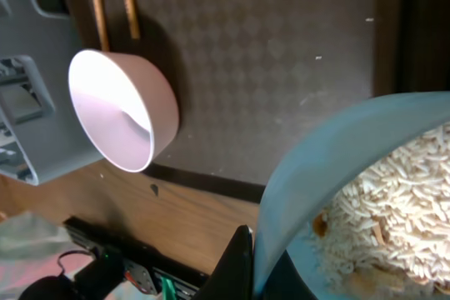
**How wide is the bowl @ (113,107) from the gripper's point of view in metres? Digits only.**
0.114

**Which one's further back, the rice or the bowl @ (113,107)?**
bowl

